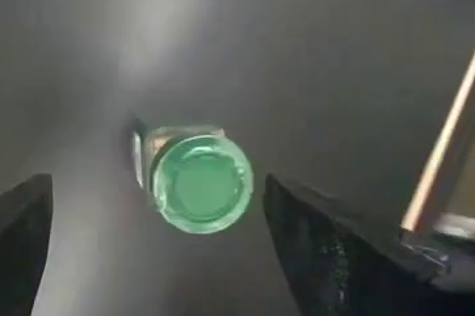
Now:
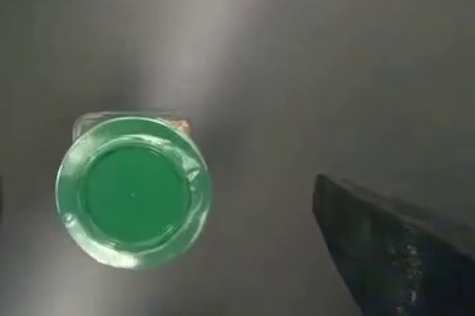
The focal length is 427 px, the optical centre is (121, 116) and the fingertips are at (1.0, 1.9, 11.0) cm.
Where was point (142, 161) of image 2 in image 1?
[209, 166]
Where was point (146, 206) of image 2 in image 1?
[212, 195]
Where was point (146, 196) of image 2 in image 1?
[212, 188]
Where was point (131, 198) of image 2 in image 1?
[203, 191]
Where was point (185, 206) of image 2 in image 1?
[235, 194]
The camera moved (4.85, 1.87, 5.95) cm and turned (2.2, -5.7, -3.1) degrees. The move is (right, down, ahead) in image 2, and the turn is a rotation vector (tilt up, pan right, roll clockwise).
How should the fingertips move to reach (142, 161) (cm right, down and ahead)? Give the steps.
Match in image 1: (209, 166)
Lens distortion: small
Corrected for the turn = (209, 166) rotated by (-2.2, 5.7, 3.1) degrees = (252, 190)
Disparity in x = 252 − 142 = 110 px
Pixels from centre = 252 − 121 = 131 px
Depth = (focal length × move right − pixels from centre × move ahead) ÷ disparity = (427 × 4.85 − 131 × 5.95) ÷ 110 = (2070.95 − 779.45) ÷ 110 = 1291.5 ÷ 110 = 11.7 cm
Right of the camera = (x − centre x) × depth ÷ focal length = (142 − 121) × 11.7 ÷ 427 = 0.6 cm
Down from the camera = (y − centre y) × depth ÷ focal length = (161 − 116) × 11.7 ÷ 427 = 1.2 cm
From the fingertips = (right, down, depth) − fingertips = (0.6, 1.2, 11.7) − (1.0, 1.9, 11.0) = (-0.4, -0.7, 0.7) cm
Between the fingers? maybe
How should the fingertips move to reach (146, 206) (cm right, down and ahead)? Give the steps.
Match in image 1: (212, 195)
Lens distortion: small
Corrected for the turn = (212, 195) rotated by (-2.2, 5.7, 3.1) degrees = (253, 221)
Disparity in x = 253 − 146 = 107 px
Pixels from centre = 253 − 121 = 132 px
Depth = (focal length × move right − pixels from centre × move ahead) ÷ disparity = (427 × 4.85 − 132 × 5.95) ÷ 107 = (2070.95 − 785.4) ÷ 107 = 1285.55 ÷ 107 = 12.0 cm
Right of the camera = (x − centre x) × depth ÷ focal length = (146 − 121) × 12.0 ÷ 427 = 0.7 cm
Down from the camera = (y − centre y) × depth ÷ focal length = (206 − 116) × 12.0 ÷ 427 = 2.5 cm
From the fingertips = (right, down, depth) − fingertips = (0.7, 2.5, 12.0) − (1.0, 1.9, 11.0) = (-0.3, 0.6, 1.0) cm
Between the fingers? maybe
